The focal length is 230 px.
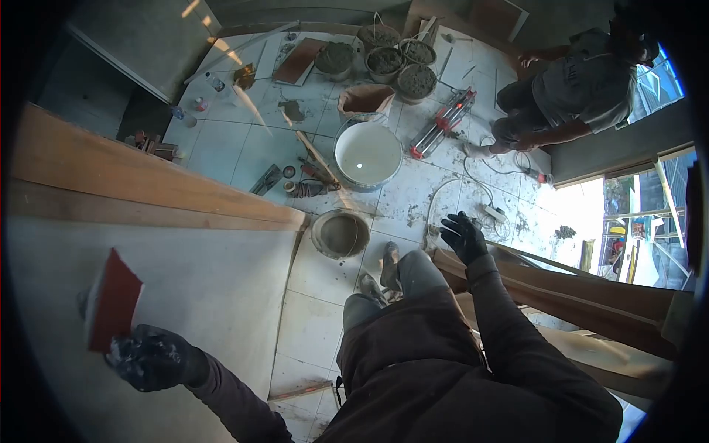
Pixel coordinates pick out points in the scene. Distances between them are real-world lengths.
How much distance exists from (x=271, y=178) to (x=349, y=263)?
0.72 meters

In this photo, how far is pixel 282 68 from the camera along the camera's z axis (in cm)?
142.3

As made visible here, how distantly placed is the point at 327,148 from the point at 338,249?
24.41 inches

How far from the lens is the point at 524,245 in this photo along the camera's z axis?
131.1 centimetres

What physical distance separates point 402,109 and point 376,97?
0.52 meters

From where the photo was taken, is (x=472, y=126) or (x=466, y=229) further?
(x=472, y=126)

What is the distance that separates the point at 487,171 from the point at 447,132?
0.39m

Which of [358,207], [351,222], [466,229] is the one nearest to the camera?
[466,229]

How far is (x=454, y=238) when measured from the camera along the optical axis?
0.59 metres

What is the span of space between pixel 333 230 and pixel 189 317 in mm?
888

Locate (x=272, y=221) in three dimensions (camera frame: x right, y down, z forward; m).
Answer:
(-0.298, 0.009, 0.771)

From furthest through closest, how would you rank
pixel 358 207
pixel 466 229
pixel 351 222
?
pixel 358 207 > pixel 351 222 > pixel 466 229

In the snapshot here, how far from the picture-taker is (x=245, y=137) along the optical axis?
4.633 ft

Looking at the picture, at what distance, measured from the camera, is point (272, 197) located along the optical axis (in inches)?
54.44

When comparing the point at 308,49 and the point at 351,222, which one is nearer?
the point at 351,222

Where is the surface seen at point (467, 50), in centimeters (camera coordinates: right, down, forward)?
(99.4, -150.6, 143.4)

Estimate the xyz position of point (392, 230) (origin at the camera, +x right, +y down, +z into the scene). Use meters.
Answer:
(0.215, 0.069, 1.345)

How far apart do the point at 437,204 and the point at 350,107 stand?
0.76 m

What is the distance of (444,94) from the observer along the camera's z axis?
139.8cm

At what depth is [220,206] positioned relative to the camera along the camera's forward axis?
0.44m

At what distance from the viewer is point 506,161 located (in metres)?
1.38

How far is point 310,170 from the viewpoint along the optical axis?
1.36 meters
